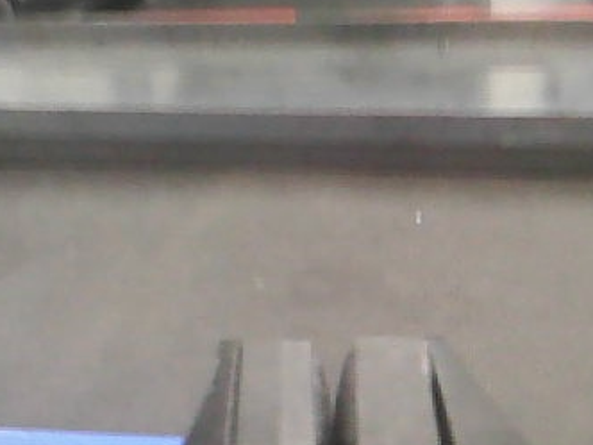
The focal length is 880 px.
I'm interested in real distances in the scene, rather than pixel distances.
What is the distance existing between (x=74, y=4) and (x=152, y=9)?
155mm

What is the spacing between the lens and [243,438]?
0.09m

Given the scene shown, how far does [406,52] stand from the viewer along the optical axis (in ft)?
3.46

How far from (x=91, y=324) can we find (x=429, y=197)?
0.33 metres

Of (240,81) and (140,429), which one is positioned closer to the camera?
(140,429)

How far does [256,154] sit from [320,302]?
0.810ft

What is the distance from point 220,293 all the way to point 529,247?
0.28 meters

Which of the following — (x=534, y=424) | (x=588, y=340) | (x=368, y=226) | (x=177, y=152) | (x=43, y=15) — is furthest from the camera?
(x=43, y=15)

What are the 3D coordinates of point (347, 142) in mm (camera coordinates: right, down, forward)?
(53, -83, 912)

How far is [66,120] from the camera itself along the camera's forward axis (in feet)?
3.20

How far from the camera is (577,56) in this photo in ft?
3.33

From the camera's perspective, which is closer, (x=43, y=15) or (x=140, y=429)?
(x=140, y=429)

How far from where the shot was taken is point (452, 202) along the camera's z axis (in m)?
0.85

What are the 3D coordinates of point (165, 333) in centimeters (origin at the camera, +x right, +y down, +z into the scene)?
(-10.9, 9.2, 74.8)

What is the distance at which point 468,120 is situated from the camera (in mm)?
827

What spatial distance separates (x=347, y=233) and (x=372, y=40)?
1.163 ft

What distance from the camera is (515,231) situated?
2.649 ft

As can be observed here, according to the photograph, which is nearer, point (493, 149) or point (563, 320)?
point (563, 320)

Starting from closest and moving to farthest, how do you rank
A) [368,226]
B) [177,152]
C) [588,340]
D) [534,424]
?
[534,424] < [588,340] < [368,226] < [177,152]

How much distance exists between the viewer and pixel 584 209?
0.83m

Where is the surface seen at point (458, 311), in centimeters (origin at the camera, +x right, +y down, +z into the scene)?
(13.4, 7.4, 73.4)

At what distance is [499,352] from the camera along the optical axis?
69.7 cm

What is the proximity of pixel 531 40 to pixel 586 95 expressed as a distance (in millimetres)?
142
